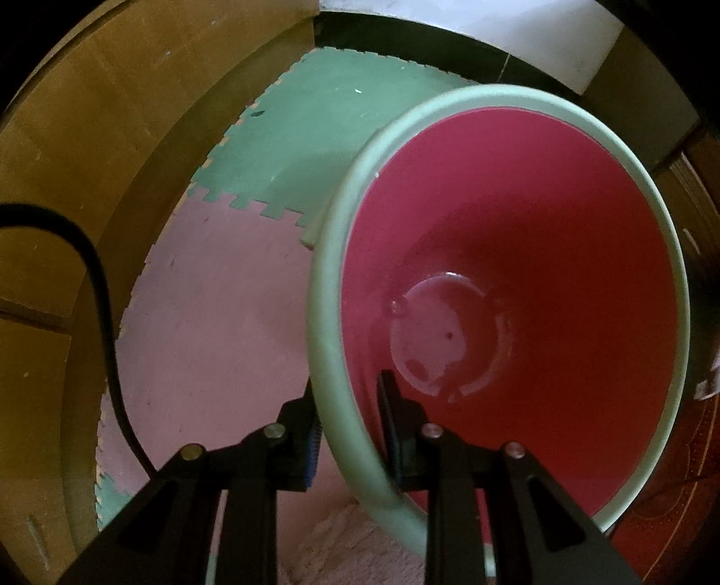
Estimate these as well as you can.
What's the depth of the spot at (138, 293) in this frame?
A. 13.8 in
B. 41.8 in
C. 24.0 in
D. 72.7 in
A

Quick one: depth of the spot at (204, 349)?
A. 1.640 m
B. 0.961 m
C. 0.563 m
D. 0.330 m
D

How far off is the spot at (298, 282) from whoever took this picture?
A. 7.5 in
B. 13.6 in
B

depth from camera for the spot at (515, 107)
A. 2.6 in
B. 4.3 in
B

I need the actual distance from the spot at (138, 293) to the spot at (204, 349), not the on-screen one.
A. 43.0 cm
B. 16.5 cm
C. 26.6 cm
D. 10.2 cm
B

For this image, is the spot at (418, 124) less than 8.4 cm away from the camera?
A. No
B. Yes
A

